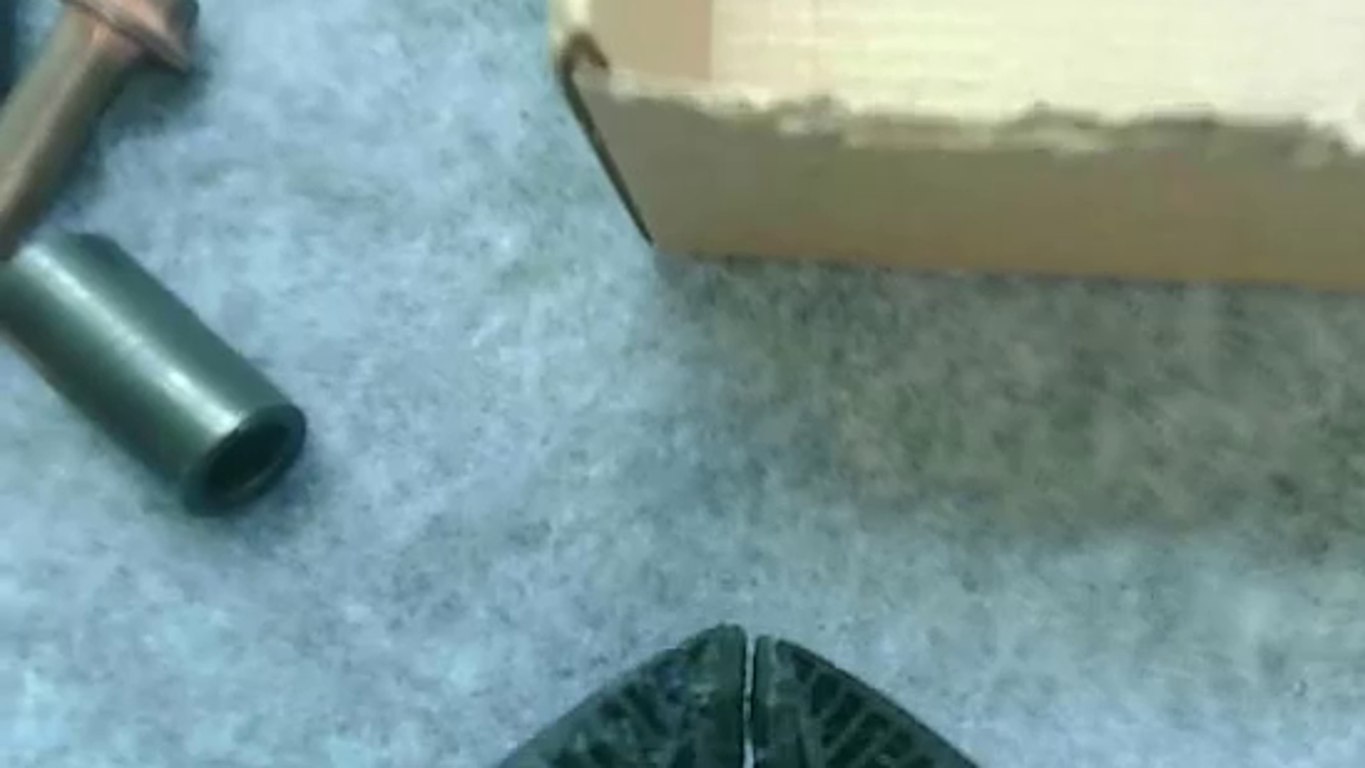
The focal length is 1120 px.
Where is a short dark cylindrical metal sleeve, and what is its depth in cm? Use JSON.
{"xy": [95, 324], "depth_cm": 13.1}
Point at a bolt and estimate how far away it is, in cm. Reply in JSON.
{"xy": [125, 16], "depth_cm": 13.9}
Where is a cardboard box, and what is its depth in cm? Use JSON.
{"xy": [1174, 65], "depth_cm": 14.7}
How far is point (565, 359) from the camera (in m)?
0.144
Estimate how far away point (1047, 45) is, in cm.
14.8
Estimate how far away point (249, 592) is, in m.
0.140
